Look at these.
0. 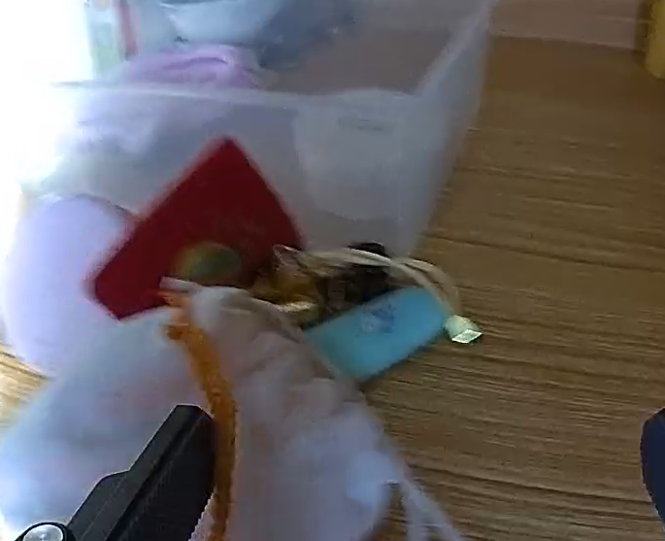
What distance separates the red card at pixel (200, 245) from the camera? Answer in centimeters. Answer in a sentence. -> The z-distance from the camera to the red card at pixel (200, 245) is 20 cm.
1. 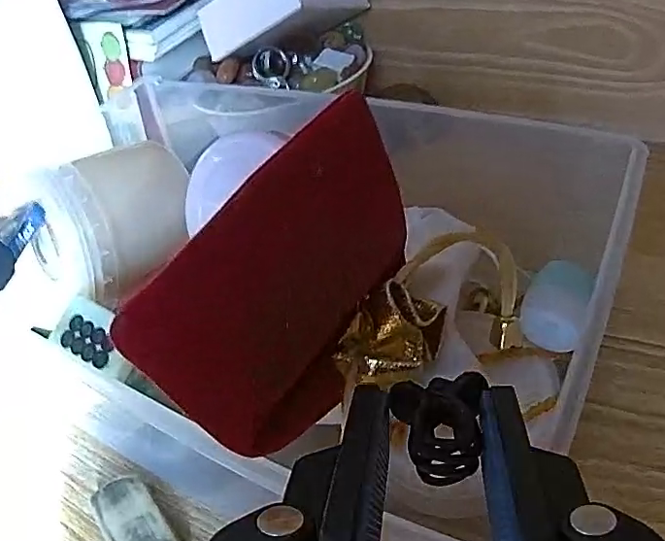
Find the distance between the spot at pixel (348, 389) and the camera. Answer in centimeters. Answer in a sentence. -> From the viewpoint of this photo, the spot at pixel (348, 389) is 14 cm away.
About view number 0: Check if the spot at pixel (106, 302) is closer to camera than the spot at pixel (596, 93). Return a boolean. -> true
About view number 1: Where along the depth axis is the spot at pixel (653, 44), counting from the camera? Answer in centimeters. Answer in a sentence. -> Along the camera's viewing axis, the spot at pixel (653, 44) is 28 cm out.
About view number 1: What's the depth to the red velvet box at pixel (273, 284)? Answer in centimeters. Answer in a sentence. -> The range from the camera to the red velvet box at pixel (273, 284) is 12 cm.
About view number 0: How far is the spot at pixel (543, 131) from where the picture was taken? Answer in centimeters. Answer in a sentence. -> The depth of the spot at pixel (543, 131) is 31 cm.
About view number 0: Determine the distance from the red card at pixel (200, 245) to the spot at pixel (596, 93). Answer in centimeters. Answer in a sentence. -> The distance separating the red card at pixel (200, 245) and the spot at pixel (596, 93) is roughly 27 cm.
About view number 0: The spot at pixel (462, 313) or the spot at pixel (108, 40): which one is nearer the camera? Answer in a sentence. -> Comparing the spot at pixel (462, 313) and the spot at pixel (108, 40), the smaller distance from the camera belongs to the spot at pixel (462, 313).
